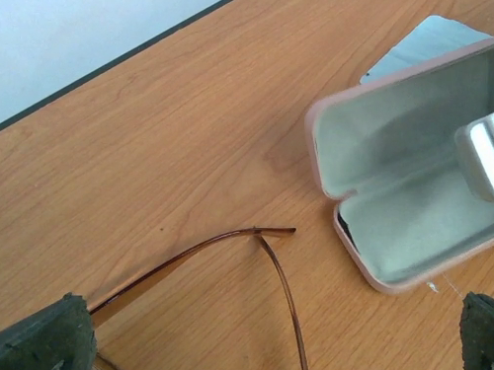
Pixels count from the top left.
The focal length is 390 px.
Prompt: For alignment with the light blue cloth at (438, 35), is a rightward move of the end effector required?
Response: yes

Prompt: is the pink case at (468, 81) on the gripper's right side
Response: yes

Prompt: If we only count the gripper's forward direction, how far is the light blue cloth from the fingertips, in m?
Response: 0.34 m

Prompt: Along the gripper's pointing direction, how far is the fingertip plane from the pink case, in m?
Response: 0.19 m

